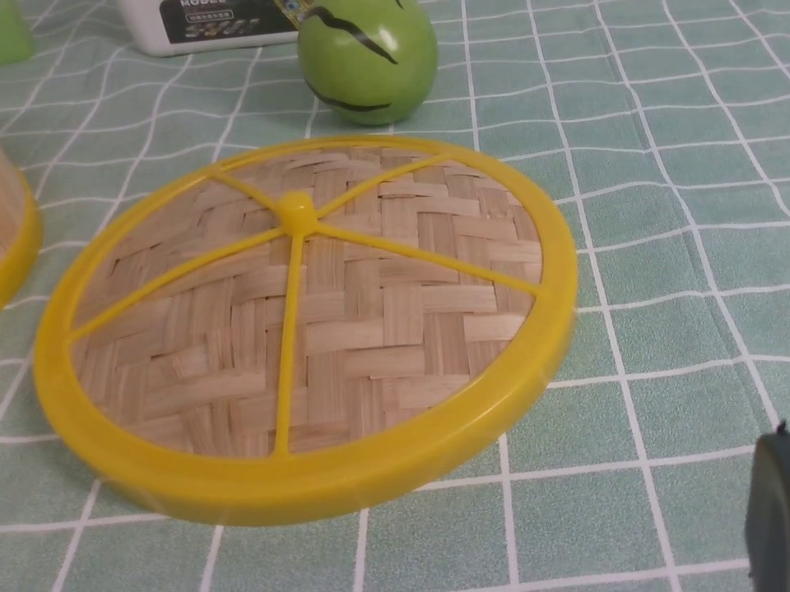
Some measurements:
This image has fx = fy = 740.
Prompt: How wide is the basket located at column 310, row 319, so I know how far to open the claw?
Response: 8.4 inches wide.

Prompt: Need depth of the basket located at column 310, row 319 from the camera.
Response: 11.1 inches.

